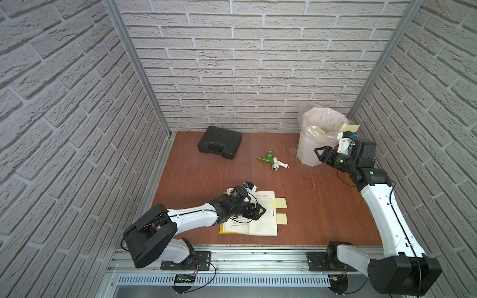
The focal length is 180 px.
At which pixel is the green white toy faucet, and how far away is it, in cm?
(270, 158), 107.8 cm
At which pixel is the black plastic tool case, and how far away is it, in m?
(225, 143), 1.089 m
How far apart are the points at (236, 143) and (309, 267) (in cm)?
71.3
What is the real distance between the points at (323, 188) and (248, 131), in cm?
60.3
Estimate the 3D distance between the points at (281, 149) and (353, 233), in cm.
57.5
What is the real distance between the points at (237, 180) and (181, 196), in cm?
30.9
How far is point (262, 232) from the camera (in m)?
0.817
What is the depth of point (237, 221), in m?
0.635
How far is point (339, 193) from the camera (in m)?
0.956
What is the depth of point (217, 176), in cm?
101.4
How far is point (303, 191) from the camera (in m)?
0.971
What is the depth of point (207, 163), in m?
1.076
